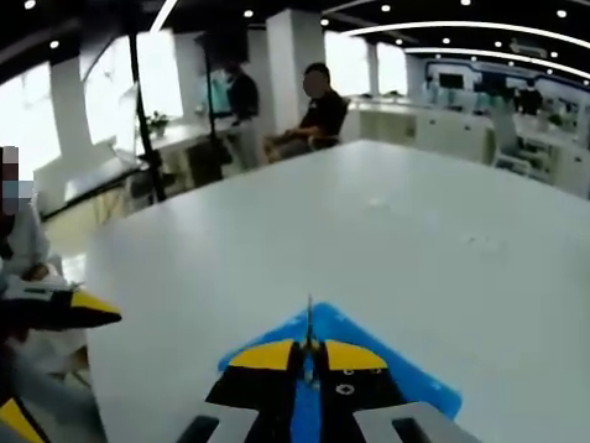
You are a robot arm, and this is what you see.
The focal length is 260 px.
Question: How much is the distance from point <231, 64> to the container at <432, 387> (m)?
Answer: 1.93 m

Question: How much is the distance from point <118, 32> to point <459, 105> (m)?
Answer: 5.99 m

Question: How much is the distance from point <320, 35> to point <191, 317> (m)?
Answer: 4.10 m

